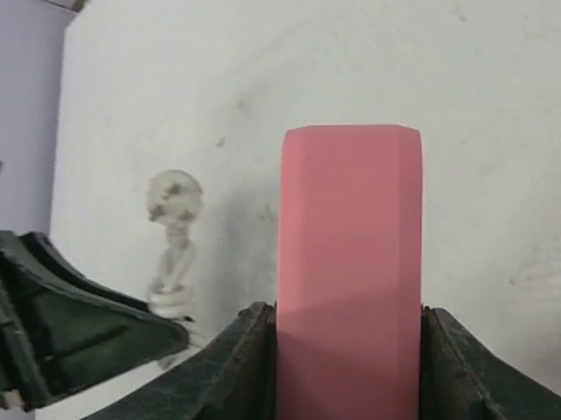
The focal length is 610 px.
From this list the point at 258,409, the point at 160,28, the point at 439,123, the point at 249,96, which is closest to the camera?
the point at 258,409

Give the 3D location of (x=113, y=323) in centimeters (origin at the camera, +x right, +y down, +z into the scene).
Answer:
(-9.4, 6.6, 35.8)

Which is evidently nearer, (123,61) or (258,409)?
(258,409)

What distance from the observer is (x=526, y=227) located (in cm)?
25.3

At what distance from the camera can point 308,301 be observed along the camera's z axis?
120mm

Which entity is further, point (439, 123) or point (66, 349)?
point (66, 349)

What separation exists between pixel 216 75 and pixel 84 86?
1.197ft

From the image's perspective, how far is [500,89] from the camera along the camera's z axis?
10.86 inches

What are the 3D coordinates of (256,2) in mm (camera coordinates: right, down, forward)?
(-16, -161, 482)

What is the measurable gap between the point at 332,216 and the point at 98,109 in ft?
2.261

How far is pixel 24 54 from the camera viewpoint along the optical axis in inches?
35.09

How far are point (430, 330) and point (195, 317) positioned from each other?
0.387 metres

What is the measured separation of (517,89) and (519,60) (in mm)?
14

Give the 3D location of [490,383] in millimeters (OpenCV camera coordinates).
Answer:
(32, 26, 87)

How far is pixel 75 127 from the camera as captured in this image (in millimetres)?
831

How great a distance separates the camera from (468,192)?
0.283 meters

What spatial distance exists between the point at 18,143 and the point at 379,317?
0.842 m

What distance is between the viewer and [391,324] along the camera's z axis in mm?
116

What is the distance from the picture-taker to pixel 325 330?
0.118m

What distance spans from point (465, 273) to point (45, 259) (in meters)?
0.244

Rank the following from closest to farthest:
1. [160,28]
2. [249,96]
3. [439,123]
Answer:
1. [439,123]
2. [249,96]
3. [160,28]

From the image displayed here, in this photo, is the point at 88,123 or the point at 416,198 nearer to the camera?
the point at 416,198

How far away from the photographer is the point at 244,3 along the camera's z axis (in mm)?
500
